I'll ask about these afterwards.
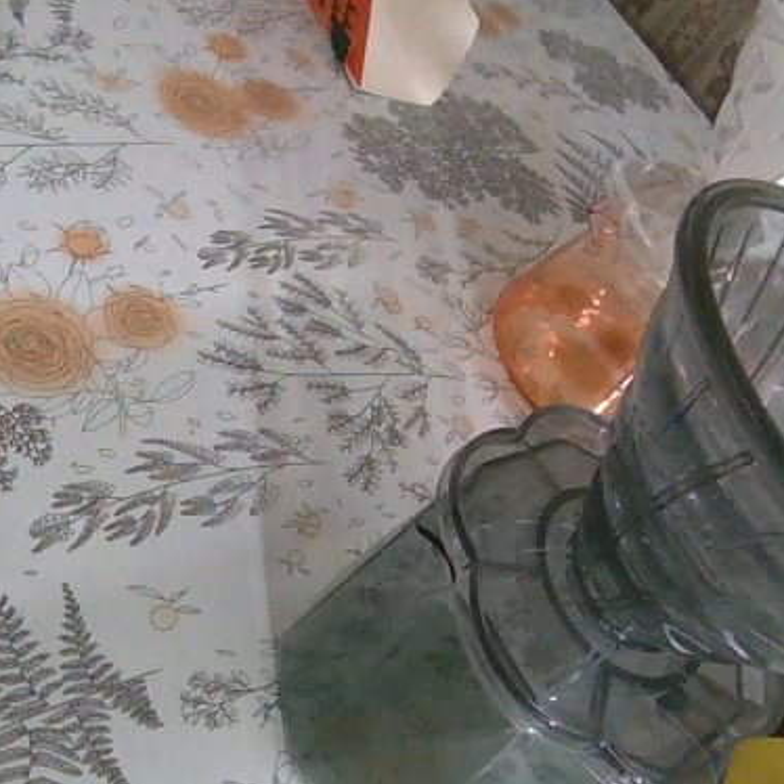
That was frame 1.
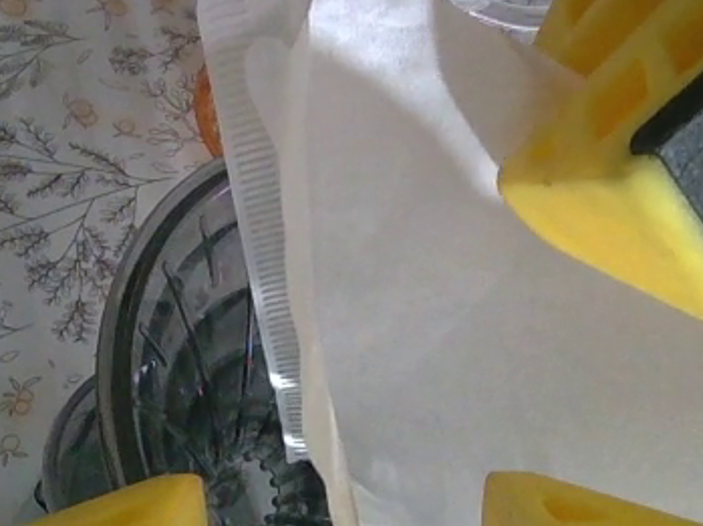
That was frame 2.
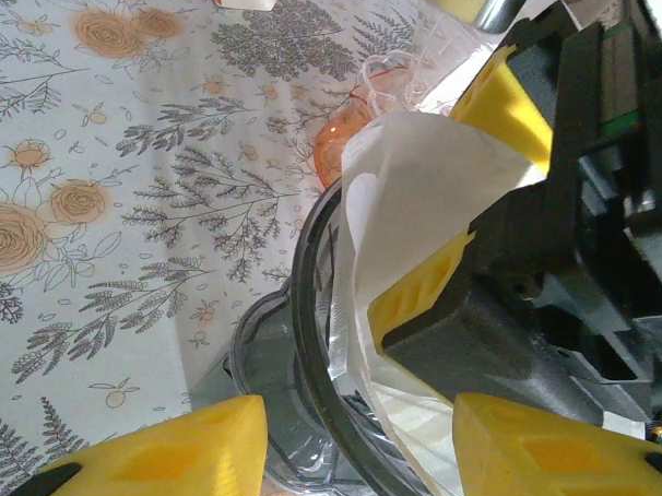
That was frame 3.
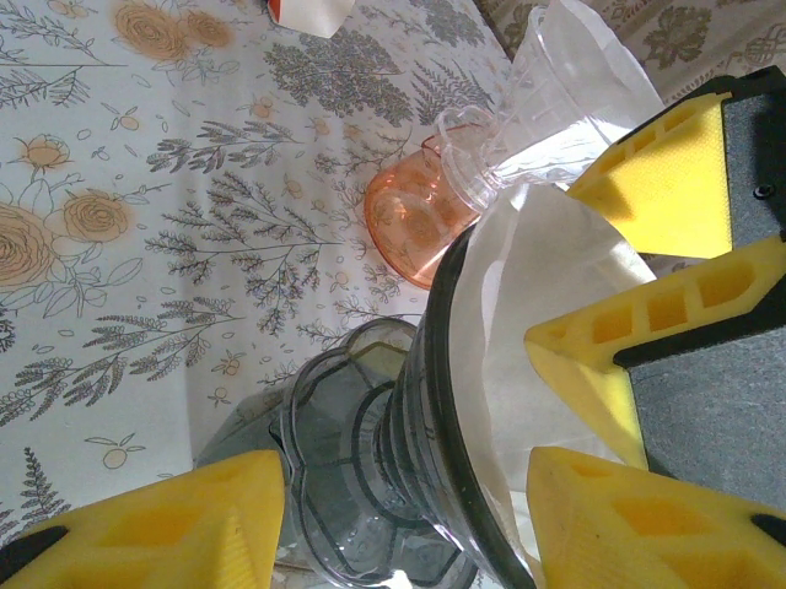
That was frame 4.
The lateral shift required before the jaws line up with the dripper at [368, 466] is 11 mm left.
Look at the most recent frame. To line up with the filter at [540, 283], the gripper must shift right.
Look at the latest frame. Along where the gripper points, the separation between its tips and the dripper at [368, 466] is 45 mm.
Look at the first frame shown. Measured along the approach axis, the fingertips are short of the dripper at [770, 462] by 29 mm.
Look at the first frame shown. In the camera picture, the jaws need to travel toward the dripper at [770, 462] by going up.
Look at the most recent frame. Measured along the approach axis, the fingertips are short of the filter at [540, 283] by 59 mm.
